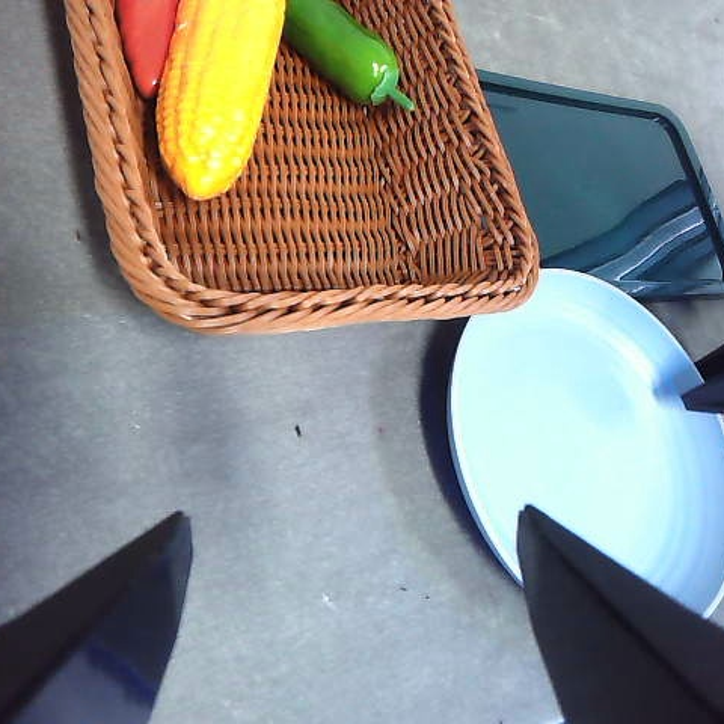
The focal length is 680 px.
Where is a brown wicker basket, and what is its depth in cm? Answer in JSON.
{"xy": [364, 214], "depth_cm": 36.3}
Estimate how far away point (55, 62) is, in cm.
32.1
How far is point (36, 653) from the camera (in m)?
0.08
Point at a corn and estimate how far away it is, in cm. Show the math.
Pixel: (222, 52)
Edges: (162, 82), (264, 105)
Span in pixels = √((264 - 162)² + (105 - 82)²) = 105 px
Actual span ≈ 4.3 cm
Distance = focal length · actual span / span in pixels = 680 · 4.3 / 105 = 27.8 cm
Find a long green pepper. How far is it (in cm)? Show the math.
Pixel: (347, 53)
Edges: (329, 79), (371, 30)
Span in pixels = √((371 - 329)² + (79 - 30)²) = 65 px
Actual span ≈ 3.3 cm
Distance = focal length · actual span / span in pixels = 680 · 3.3 / 65 = 34.5 cm
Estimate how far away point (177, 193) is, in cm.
31.4
